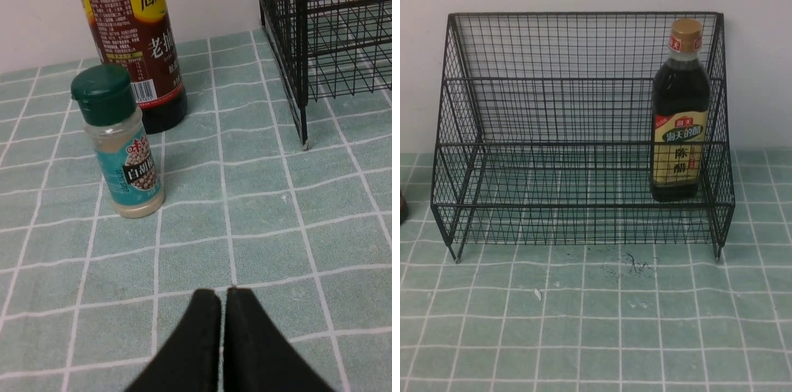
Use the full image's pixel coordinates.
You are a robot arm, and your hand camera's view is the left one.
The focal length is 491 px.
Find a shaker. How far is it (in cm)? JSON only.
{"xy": [122, 142], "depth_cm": 30.9}
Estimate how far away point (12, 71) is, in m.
0.57
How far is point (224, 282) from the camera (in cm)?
29.7
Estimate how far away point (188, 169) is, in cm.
38.4
